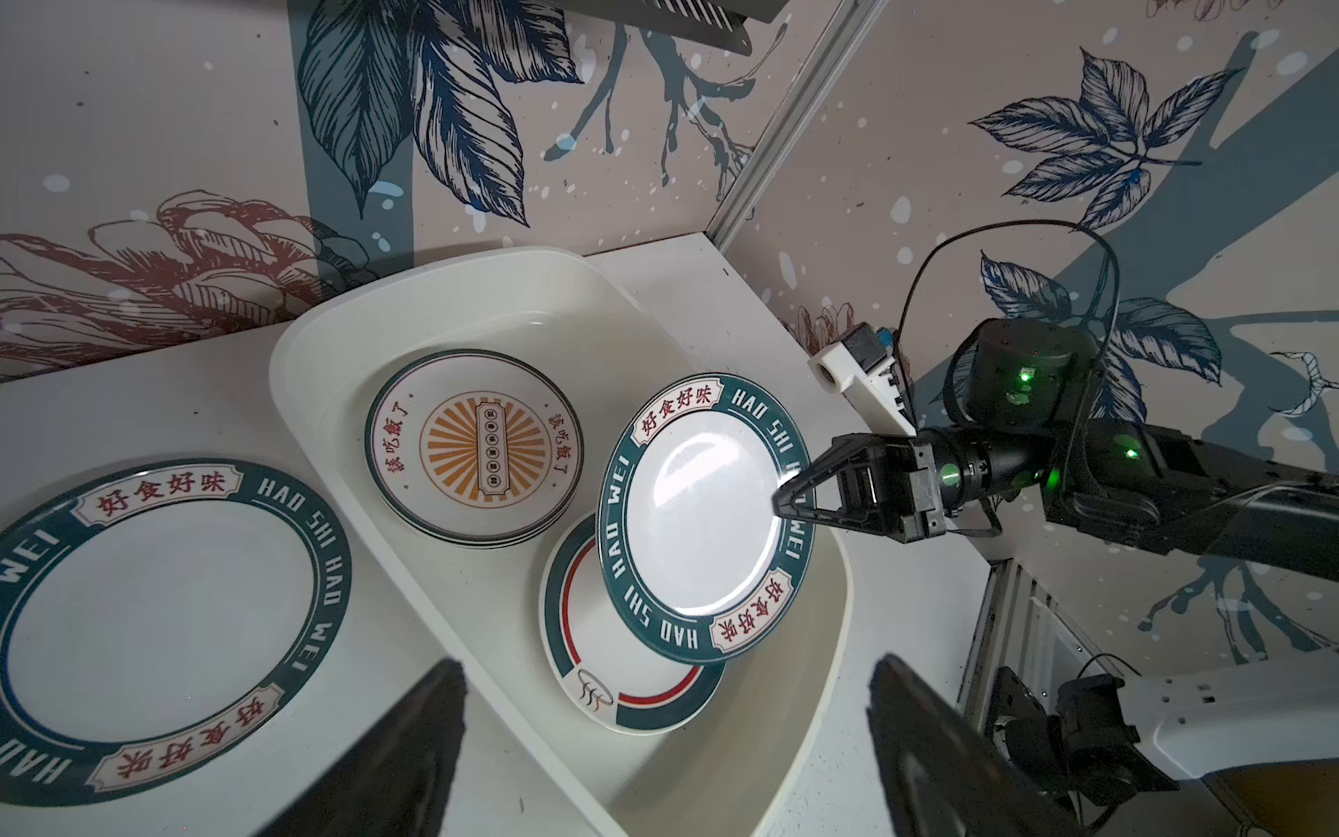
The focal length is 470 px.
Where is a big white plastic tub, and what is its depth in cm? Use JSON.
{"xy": [527, 303], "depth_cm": 51.7}
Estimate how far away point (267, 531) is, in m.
0.330
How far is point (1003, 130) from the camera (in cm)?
58.8
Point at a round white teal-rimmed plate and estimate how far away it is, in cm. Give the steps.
Position in the image: (634, 690)
Edge pixels: (546, 565), (682, 723)
Span in the image = sqrt((682 - 546)^2 + (723 - 565)^2) = 208 px
Actual span ≈ 16.3 cm
Distance from the camera = focal length * actual span / span in the image = 470 * 16.3 / 208 = 36.8 cm
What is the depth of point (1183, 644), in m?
0.663
